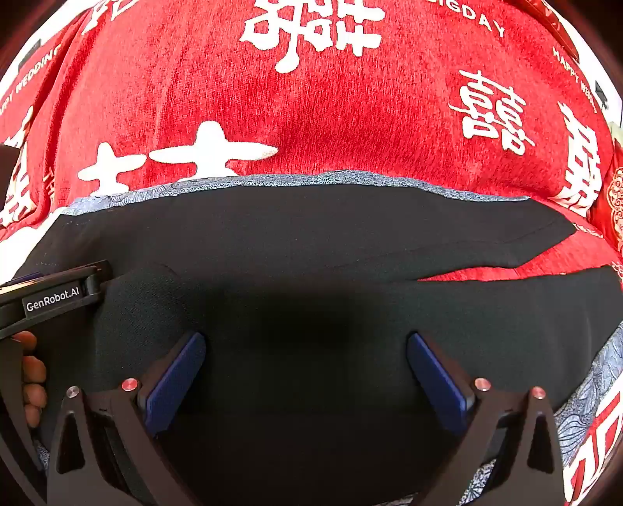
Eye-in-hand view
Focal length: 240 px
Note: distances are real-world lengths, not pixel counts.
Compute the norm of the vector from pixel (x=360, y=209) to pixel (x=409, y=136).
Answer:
Straight line: 16.0 cm.
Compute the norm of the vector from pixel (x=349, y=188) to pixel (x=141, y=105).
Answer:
Straight line: 31.7 cm.
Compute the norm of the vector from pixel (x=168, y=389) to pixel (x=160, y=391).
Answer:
Straight line: 0.7 cm.
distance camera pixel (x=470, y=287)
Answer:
13.4 cm from the camera.
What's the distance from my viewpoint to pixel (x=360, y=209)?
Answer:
The camera is 22.3 cm from pixel (x=360, y=209).
